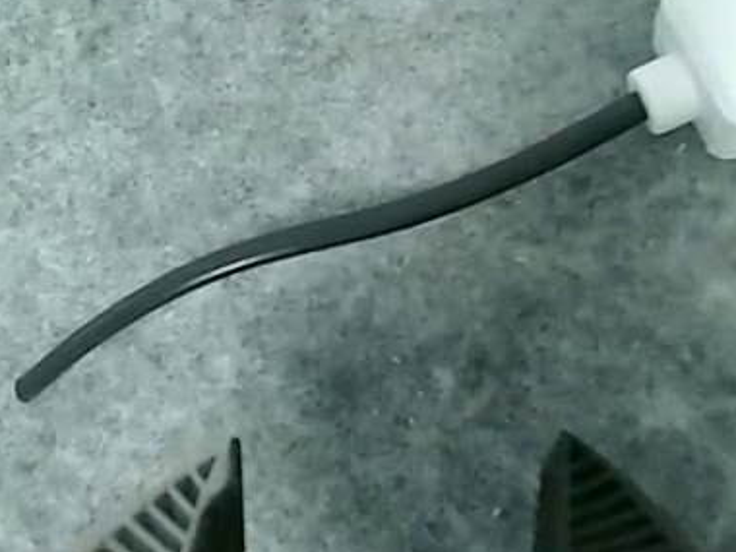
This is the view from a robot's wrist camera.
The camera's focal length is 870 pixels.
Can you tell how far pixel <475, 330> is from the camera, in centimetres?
~14.1 cm
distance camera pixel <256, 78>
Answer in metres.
~0.156 m
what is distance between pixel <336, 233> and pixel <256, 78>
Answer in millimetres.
~33 mm
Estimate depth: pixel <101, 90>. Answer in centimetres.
~16.2 cm
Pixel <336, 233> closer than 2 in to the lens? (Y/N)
N
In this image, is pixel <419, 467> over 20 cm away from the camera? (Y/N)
N
